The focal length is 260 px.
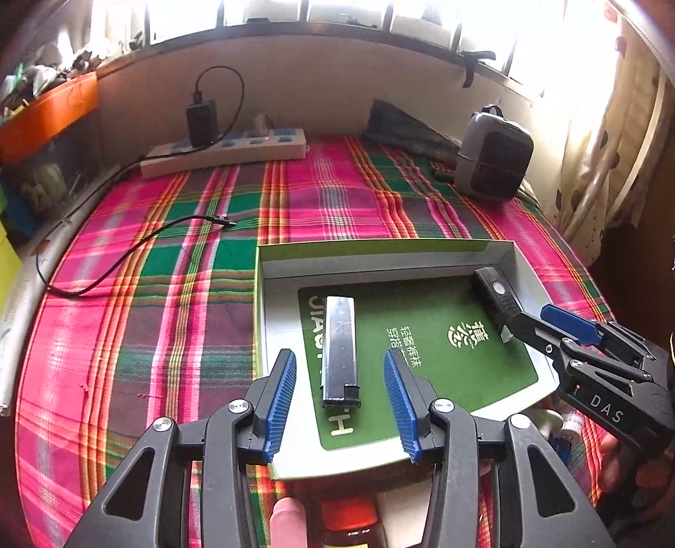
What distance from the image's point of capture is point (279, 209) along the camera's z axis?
0.262 metres

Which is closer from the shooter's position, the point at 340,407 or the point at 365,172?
the point at 340,407

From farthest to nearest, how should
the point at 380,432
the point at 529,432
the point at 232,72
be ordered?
1. the point at 232,72
2. the point at 380,432
3. the point at 529,432

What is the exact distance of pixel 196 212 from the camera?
25.3 cm

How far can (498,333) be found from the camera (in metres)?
0.190

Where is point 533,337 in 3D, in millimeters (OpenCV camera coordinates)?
(126, 39, 131)

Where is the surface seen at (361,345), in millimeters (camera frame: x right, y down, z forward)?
(17, 48, 173)

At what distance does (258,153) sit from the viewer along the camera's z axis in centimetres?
33.2

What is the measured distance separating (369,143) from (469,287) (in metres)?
0.331

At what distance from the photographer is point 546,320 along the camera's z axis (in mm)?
159

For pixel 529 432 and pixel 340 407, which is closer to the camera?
pixel 529 432

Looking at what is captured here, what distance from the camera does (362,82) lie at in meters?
0.367

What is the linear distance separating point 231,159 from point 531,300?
0.404 m

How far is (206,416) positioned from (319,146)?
1.325ft

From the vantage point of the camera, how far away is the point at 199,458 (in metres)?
0.059

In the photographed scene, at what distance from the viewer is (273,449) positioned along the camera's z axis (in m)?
0.067

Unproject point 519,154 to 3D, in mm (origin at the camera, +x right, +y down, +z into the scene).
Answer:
(260, -177, 284)

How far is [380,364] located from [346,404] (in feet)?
0.130

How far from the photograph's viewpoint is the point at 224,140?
33.3 cm

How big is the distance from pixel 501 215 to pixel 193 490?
460 millimetres

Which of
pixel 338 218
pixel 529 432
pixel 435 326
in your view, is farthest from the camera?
pixel 338 218

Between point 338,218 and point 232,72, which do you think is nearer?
point 338,218

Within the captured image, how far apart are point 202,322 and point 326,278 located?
101 millimetres
